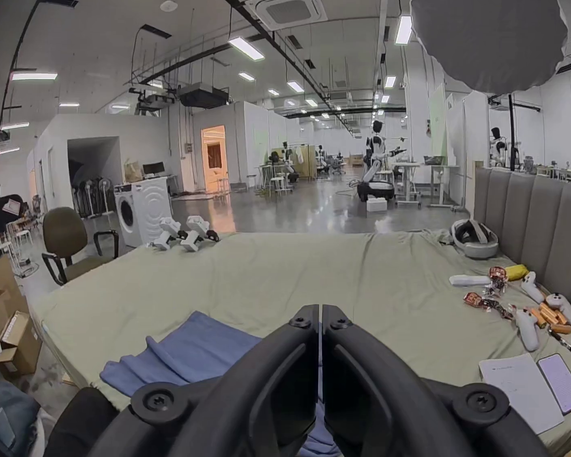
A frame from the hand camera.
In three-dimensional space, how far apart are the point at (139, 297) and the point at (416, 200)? 4.40 meters.
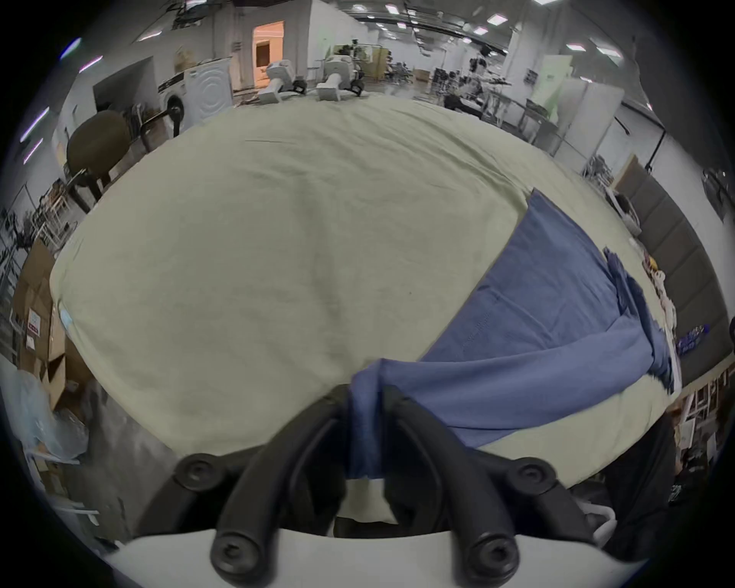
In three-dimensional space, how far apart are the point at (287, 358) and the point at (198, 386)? 0.06 meters.
